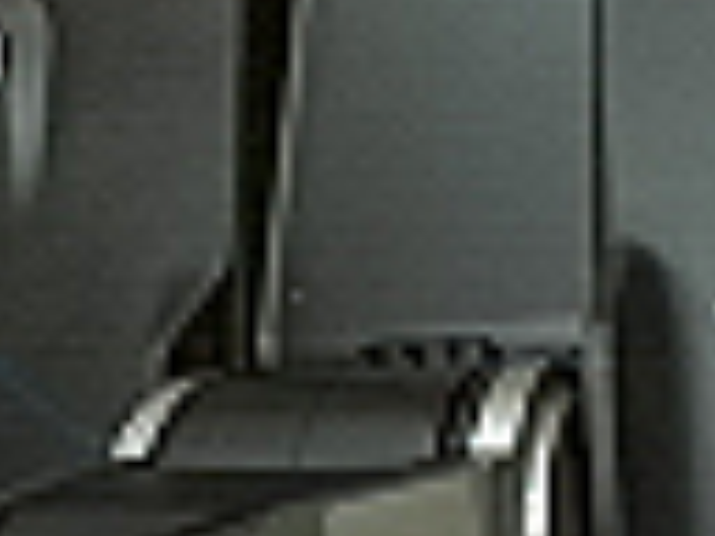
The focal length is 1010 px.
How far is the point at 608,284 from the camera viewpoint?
410mm

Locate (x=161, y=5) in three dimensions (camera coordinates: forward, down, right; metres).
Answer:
(0.556, -0.137, -0.098)

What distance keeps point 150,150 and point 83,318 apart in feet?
0.298

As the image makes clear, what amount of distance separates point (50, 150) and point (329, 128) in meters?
0.151

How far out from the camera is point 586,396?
14.19 inches

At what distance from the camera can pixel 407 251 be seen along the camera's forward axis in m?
0.495

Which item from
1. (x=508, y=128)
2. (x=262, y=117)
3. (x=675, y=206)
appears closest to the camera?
(x=675, y=206)

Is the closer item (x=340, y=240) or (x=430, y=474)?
(x=430, y=474)

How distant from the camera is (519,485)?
0.333 metres

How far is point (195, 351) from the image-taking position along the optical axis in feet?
1.676

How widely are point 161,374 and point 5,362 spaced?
0.103 m

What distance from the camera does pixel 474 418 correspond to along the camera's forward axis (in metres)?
0.346

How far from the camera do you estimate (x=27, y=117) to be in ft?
1.932

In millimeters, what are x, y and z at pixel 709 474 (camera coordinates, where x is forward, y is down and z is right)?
(377, 81, 136)

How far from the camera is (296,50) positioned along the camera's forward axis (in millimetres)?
549

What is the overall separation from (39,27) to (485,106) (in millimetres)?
258

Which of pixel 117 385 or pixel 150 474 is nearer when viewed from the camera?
pixel 150 474

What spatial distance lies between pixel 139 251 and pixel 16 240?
0.081 m

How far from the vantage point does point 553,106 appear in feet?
1.539

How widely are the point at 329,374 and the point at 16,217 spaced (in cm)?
25.1

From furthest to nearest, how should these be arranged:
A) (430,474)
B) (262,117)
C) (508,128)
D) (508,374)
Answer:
(262,117) > (508,128) > (508,374) > (430,474)

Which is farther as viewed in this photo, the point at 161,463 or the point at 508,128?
the point at 508,128

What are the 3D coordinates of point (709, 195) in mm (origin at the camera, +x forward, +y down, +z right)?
(394, -30, 142)
